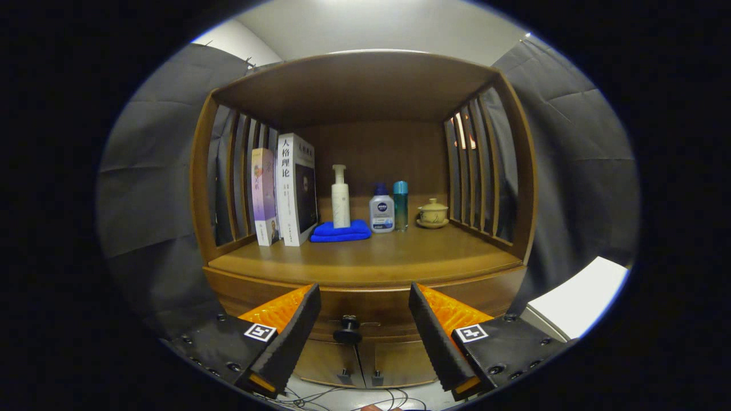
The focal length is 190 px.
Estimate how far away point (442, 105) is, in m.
0.370
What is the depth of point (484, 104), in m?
0.273
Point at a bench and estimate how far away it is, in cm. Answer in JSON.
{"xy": [365, 257], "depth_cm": 30.2}
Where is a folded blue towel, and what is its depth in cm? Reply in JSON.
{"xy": [341, 232], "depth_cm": 39.7}
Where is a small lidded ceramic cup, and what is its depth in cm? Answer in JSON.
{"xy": [433, 213], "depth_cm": 44.8}
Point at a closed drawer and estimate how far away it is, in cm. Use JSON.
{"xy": [365, 311], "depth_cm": 21.0}
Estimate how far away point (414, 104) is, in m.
0.383
